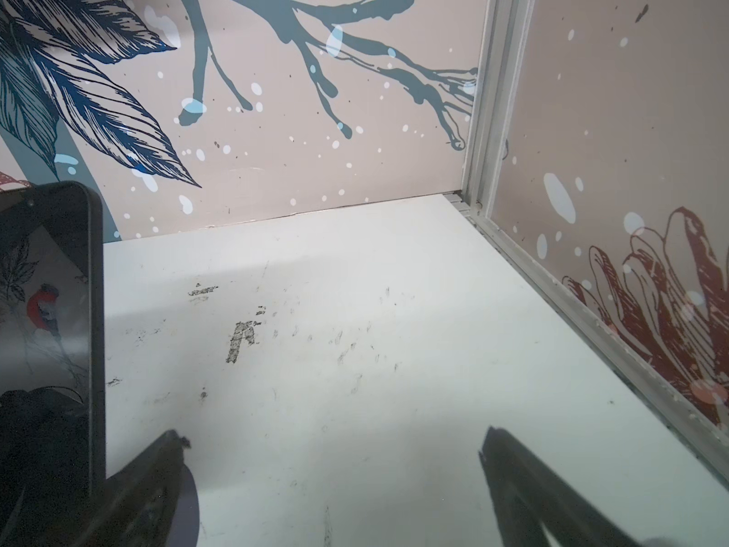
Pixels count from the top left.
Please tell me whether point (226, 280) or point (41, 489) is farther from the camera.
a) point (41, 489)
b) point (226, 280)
b
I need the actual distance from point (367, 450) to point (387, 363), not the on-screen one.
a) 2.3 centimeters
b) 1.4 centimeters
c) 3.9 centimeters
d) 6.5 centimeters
d
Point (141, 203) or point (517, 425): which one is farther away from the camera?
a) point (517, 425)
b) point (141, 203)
b
